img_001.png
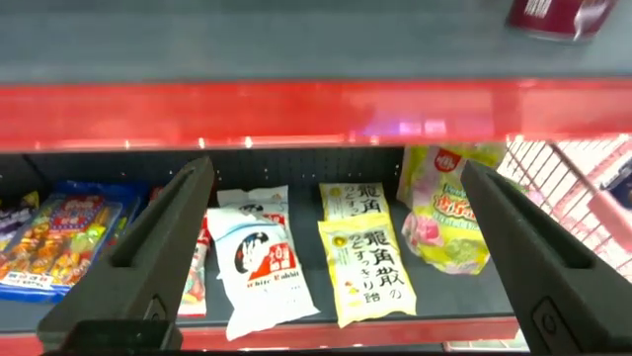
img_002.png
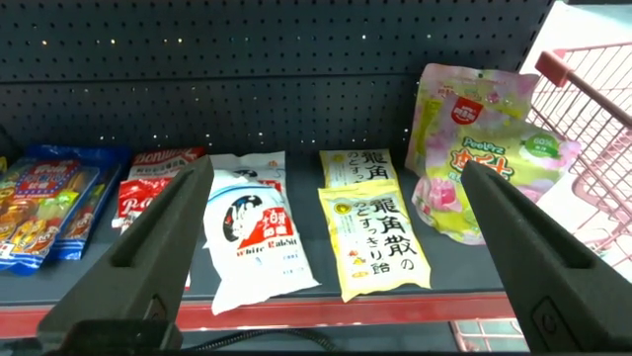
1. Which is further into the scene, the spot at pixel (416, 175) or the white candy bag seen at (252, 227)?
The spot at pixel (416, 175)
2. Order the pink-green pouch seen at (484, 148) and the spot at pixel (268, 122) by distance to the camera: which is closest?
The pink-green pouch seen at (484, 148)
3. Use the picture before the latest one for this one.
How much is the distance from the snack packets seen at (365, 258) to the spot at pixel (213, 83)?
41.9 centimetres
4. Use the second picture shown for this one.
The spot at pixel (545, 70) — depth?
48.2 centimetres
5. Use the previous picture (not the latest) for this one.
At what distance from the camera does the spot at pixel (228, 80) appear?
19.4 centimetres
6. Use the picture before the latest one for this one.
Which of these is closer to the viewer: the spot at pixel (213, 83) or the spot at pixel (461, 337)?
The spot at pixel (213, 83)
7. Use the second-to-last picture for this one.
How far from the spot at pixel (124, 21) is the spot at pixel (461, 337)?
59.8 centimetres
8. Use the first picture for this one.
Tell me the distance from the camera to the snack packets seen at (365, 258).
54.1 centimetres
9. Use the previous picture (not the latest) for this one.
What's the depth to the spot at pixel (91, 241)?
55.1 centimetres
